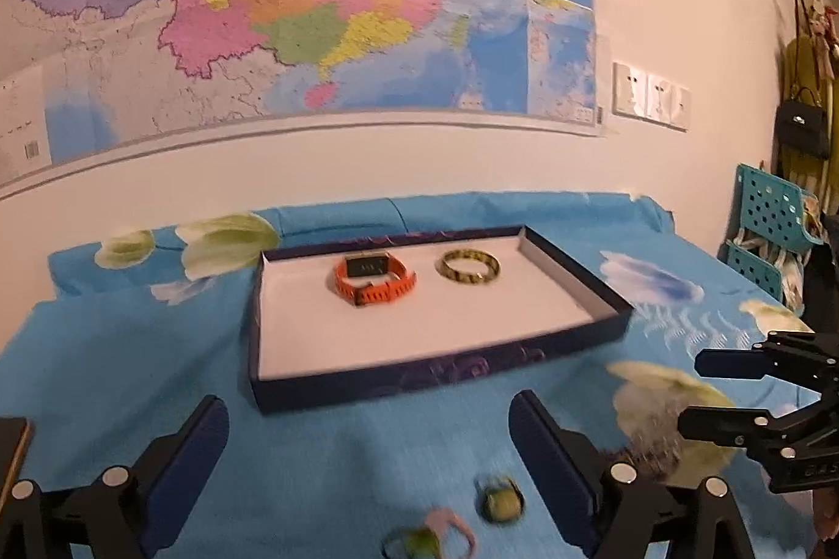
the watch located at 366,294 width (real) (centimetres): 7
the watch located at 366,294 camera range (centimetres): 32
